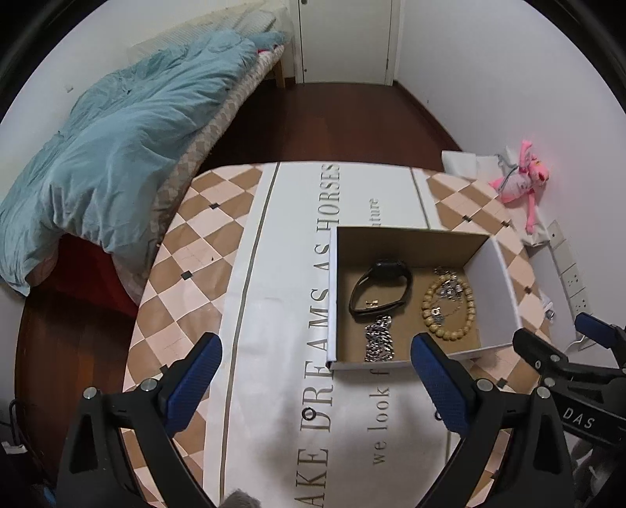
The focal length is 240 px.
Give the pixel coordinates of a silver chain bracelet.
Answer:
(379, 339)

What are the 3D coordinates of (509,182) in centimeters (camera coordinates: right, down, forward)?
(69.1, -29.7, 60.2)

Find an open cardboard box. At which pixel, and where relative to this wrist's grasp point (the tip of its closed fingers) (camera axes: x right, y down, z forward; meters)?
[499,273], offset (0.189, -0.027, 0.062)

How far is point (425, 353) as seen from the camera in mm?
91

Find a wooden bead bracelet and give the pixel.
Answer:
(466, 328)

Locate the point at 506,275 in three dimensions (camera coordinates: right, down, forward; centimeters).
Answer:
(19.0, 1.0, 18.3)

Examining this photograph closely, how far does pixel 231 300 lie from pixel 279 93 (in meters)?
2.083

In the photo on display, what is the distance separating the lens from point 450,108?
40.92 inches

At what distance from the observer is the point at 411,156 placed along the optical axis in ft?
3.699

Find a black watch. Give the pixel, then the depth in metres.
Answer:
(380, 287), 0.259 metres

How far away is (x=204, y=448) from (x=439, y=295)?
12.15 inches

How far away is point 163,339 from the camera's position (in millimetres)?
232

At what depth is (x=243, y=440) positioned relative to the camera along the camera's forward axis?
181 mm

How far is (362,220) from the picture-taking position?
1.019 ft

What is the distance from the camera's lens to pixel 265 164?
0.381m

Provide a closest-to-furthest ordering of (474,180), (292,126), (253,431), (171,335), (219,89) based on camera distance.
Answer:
(253,431) < (171,335) < (474,180) < (219,89) < (292,126)

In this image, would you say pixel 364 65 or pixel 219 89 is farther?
pixel 364 65

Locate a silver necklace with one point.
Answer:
(448,290)

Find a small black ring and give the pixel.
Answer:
(308, 413)

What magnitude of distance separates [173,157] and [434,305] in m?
0.513

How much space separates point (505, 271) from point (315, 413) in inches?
9.16

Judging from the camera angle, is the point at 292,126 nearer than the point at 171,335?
No

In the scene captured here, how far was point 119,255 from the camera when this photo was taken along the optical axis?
0.277 meters
